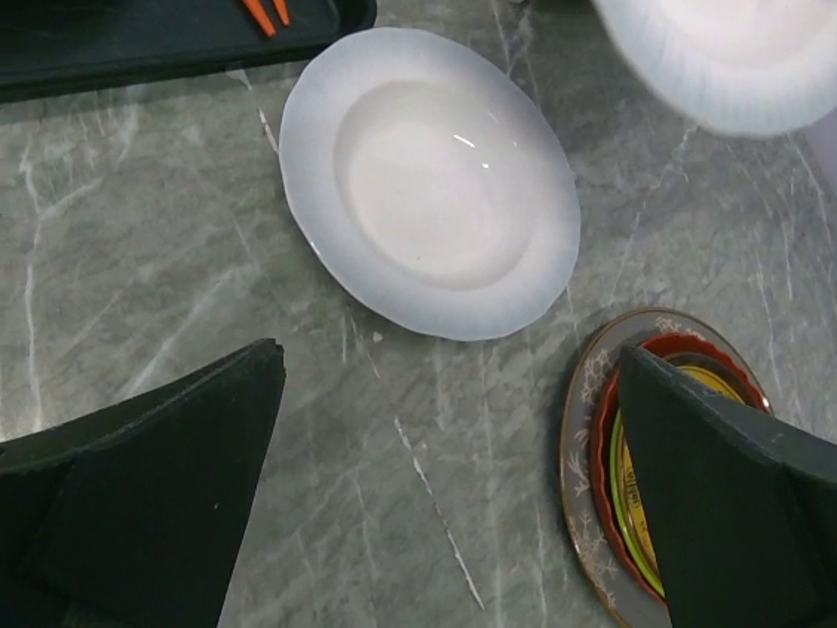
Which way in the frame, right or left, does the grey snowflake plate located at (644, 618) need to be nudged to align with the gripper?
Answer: Left
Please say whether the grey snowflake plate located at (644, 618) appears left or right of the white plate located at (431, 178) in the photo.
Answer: Right
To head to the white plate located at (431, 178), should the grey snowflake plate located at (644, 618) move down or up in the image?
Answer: Up
